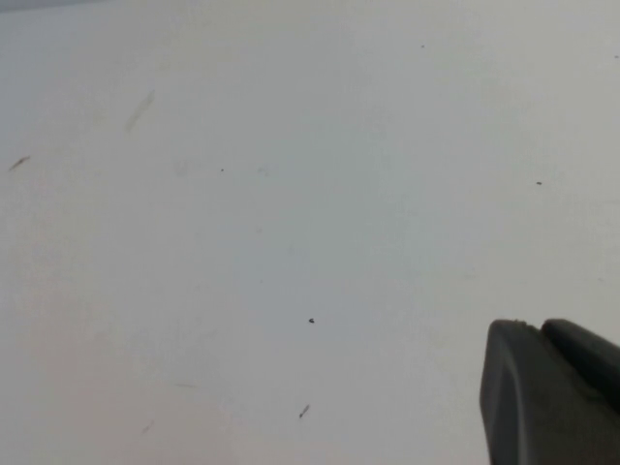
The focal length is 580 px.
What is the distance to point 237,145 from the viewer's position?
0.389 metres

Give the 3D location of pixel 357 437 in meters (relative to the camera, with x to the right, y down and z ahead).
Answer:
(0.021, 0.081, 0.240)

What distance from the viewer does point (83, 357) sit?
29.0 cm

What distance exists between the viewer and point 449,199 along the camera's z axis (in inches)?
13.17

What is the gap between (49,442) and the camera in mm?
259

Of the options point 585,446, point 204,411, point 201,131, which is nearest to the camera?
point 585,446

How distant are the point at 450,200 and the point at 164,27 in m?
0.301

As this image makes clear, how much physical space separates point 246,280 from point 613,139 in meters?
0.235

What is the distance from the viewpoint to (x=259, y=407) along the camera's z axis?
257mm

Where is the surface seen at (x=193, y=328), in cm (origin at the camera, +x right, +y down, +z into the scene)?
(-5.7, 4.4, 29.4)

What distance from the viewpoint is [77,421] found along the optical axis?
0.869ft

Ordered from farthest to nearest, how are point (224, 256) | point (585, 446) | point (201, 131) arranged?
point (201, 131) → point (224, 256) → point (585, 446)

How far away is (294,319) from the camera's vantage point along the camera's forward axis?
28.9cm

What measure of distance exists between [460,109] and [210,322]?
21.9 centimetres

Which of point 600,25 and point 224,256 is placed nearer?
point 224,256

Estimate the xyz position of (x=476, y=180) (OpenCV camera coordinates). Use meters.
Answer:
(0.099, -0.035, 0.342)

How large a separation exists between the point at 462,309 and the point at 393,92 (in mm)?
189

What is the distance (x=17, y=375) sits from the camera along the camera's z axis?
28.8 cm

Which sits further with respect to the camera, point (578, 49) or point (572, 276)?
point (578, 49)

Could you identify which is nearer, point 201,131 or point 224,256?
point 224,256

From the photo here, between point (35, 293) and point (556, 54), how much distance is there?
14.94 inches

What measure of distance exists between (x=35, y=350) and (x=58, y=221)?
0.094 meters

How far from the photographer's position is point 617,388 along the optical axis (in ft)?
0.281
